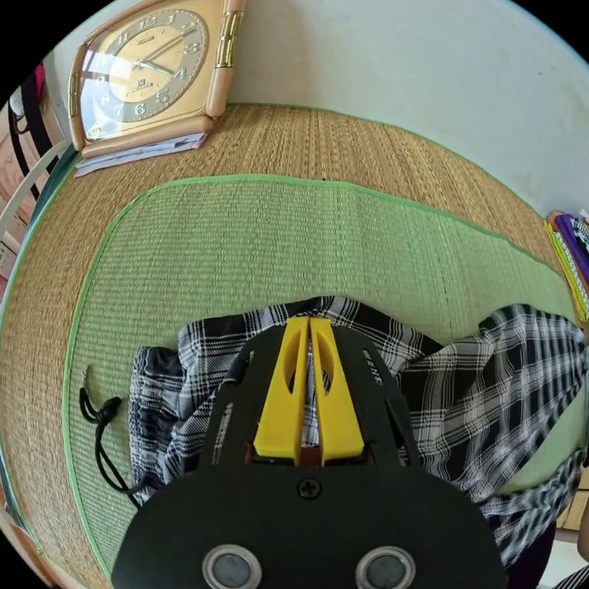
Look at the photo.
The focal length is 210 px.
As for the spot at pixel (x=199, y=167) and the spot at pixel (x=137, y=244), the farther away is the spot at pixel (x=199, y=167).
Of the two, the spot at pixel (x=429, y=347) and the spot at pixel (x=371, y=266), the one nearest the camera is the spot at pixel (x=429, y=347).
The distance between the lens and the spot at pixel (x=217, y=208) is 224 millimeters.
